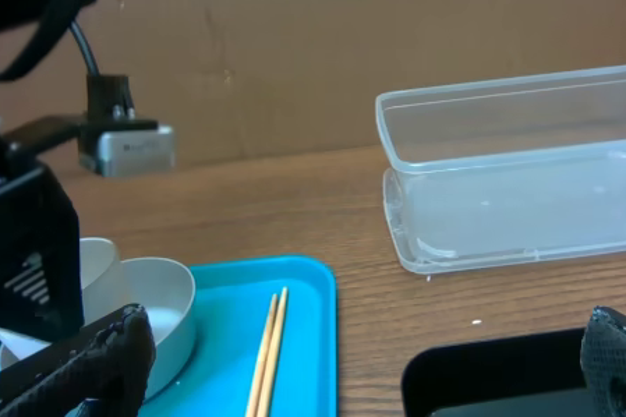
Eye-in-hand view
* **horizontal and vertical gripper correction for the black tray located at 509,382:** 9 cm to the right and 16 cm down.
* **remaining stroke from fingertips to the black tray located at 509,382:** 12 cm.
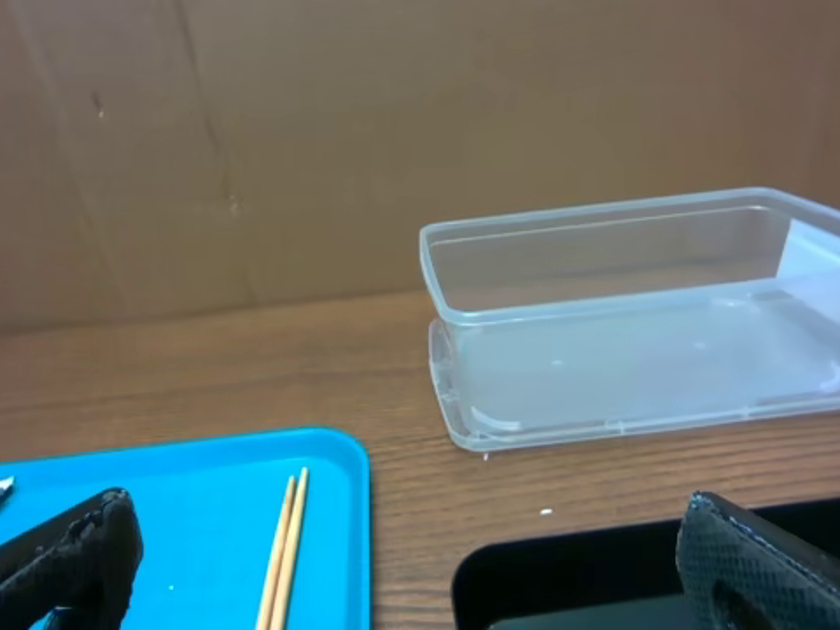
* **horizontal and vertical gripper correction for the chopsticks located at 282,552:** 7 cm to the left and 18 cm down.
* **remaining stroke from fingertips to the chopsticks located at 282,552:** 16 cm.
